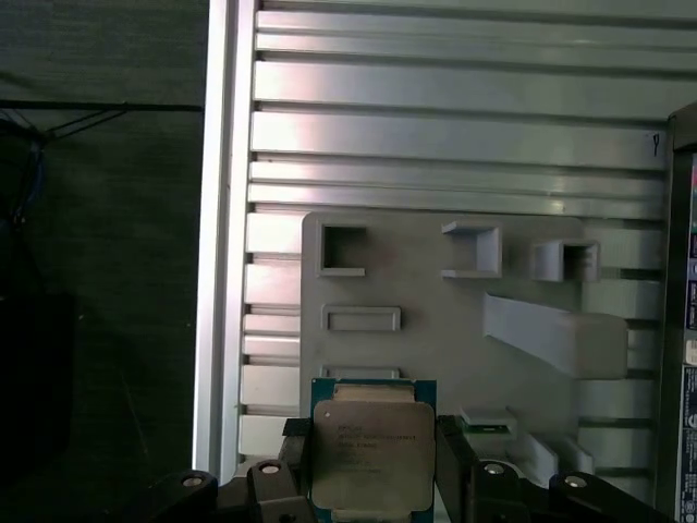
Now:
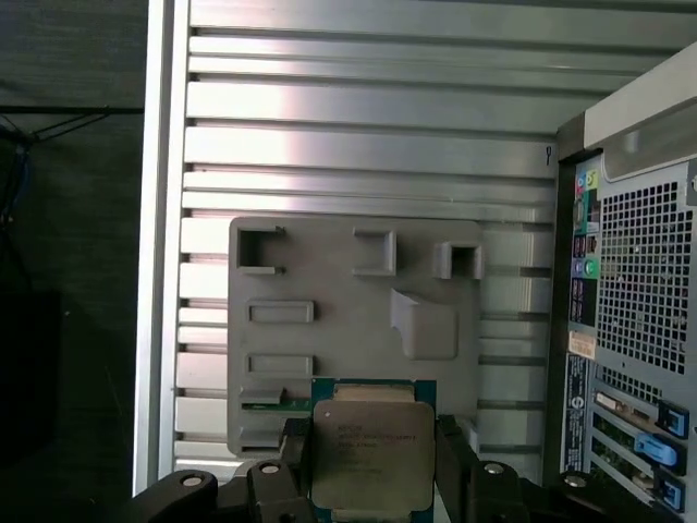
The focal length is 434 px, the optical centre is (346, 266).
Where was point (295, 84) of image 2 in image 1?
[374, 64]
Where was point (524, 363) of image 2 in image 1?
[629, 376]
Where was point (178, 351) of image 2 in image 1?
[242, 363]
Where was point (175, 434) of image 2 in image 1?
[239, 456]
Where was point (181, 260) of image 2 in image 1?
[246, 261]
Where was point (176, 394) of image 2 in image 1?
[240, 412]
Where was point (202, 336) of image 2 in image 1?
[267, 346]
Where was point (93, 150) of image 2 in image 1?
[108, 149]
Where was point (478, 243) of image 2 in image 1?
[593, 241]
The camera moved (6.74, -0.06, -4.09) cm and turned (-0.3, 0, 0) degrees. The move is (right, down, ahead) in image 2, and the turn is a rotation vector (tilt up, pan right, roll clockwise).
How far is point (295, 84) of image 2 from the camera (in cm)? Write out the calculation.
Match in image 1: (374, 64)
Lens distortion: small
With the camera's turn undone = (374, 64) rotated by (0.3, 0, 0) degrees = (374, 61)
Parallax in x = 374 − 295 = 79 px
Pixels from centre = 374 − 346 = 28 px
Depth = (focal length × move right − pixels from centre × move ahead) ÷ parallax = (434 × 6.74 − 28 × (-4.09)) ÷ 79 = (2925.16 − (-114.52)) ÷ 79 = 3039.68 ÷ 79 = 38.5 cm
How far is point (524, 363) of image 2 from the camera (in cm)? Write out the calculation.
Match in image 1: (629, 376)
Lens distortion: small
With the camera's turn undone = (629, 376) rotated by (0.3, 0, 0) degrees = (629, 374)
Parallax in x = 629 − 524 = 105 px
Pixels from centre = 629 − 346 = 283 px
Depth = (focal length × move right − pixels from centre × move ahead) ÷ parallax = (434 × 6.74 − 283 × (-4.09)) ÷ 105 = (2925.16 − (-1157.47)) ÷ 105 = 4082.63 ÷ 105 = 38.9 cm
